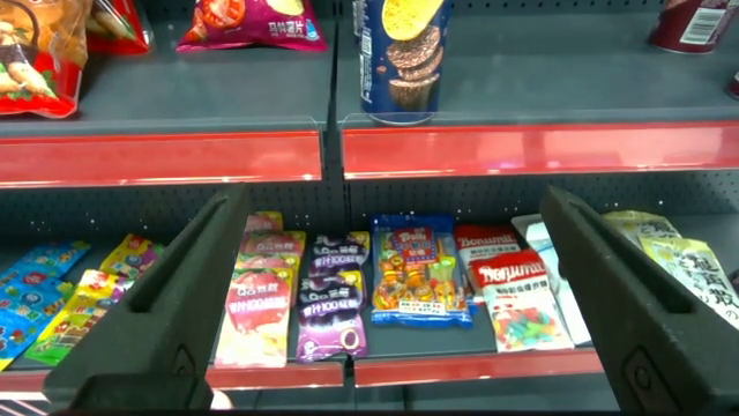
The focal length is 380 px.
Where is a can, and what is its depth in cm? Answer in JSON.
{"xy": [404, 24], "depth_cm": 25.1}
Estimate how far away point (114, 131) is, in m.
0.30
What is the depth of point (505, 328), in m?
0.61
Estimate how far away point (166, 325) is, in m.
0.08
